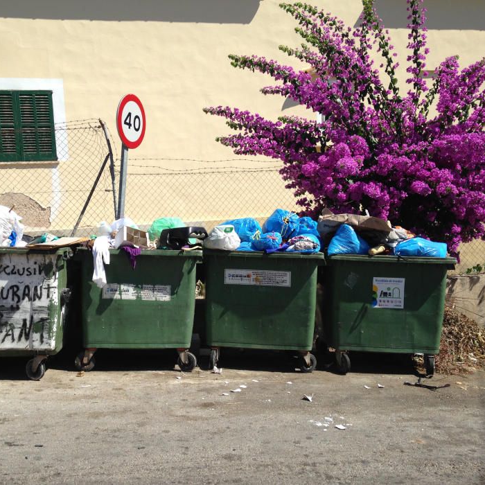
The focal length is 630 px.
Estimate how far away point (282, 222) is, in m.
5.887
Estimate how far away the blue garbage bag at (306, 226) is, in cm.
590.6
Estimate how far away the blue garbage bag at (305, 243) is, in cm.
557.0
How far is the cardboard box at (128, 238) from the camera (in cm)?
551.2
